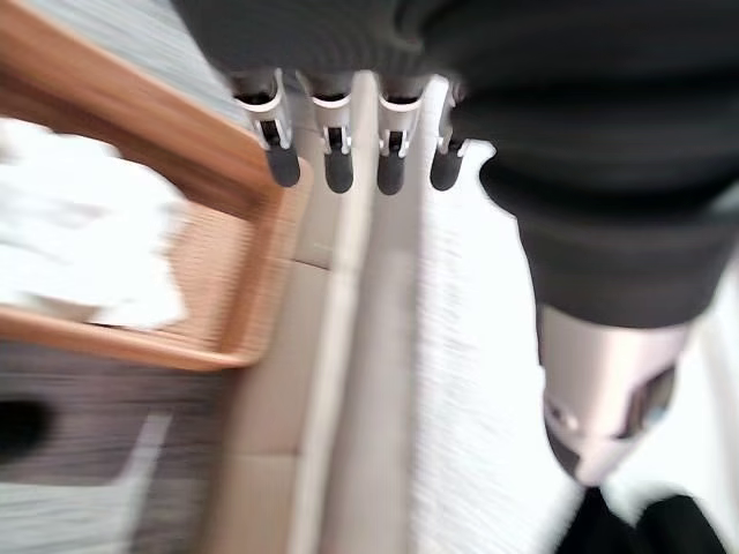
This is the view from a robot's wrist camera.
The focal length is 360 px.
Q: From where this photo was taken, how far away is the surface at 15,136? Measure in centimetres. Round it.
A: 32
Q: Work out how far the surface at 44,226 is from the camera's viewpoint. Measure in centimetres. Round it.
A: 33
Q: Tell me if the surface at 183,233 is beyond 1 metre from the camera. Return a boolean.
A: false
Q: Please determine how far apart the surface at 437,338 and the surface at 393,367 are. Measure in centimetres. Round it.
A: 6
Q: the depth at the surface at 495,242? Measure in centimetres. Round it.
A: 42
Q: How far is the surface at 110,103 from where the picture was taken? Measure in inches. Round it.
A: 16
